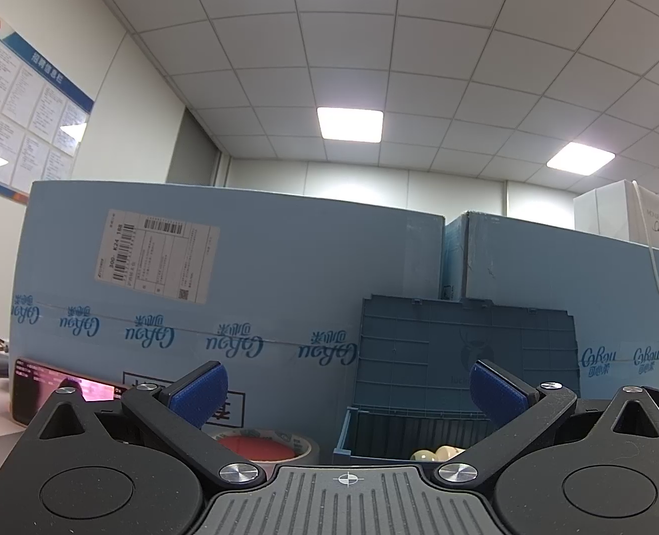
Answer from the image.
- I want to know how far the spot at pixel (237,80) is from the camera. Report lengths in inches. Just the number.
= 106.9
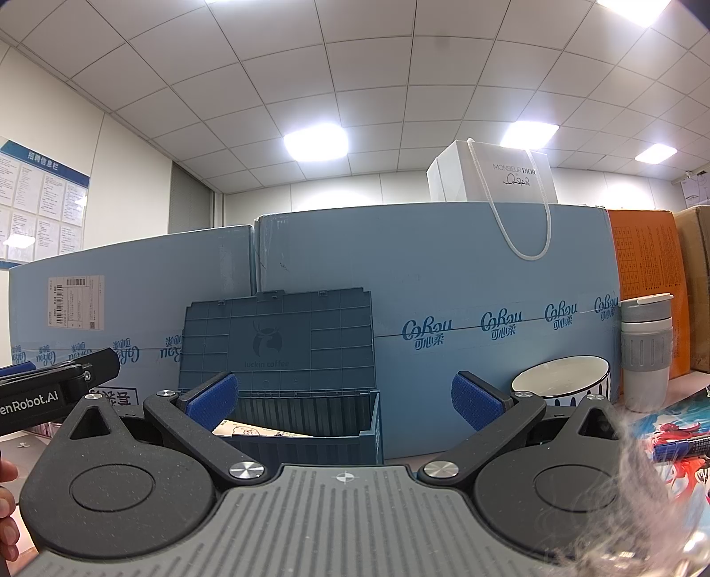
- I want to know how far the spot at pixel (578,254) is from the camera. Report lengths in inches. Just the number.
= 13.2
